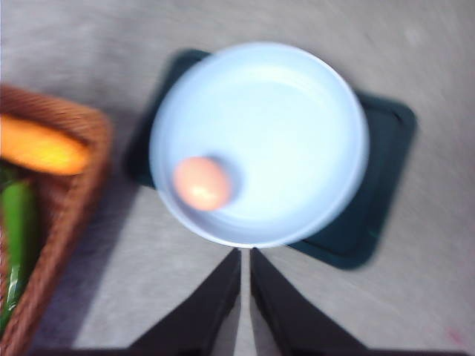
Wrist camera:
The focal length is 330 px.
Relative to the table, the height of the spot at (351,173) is 2.8 cm.
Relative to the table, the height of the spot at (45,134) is 5.0 cm.
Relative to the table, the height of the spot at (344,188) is 2.8 cm.
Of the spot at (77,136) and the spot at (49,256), the spot at (49,256) is higher.
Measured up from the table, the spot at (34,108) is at 5.2 cm.
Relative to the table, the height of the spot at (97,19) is 0.0 cm.
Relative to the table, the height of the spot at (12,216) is 4.3 cm.
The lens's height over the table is 31.6 cm.
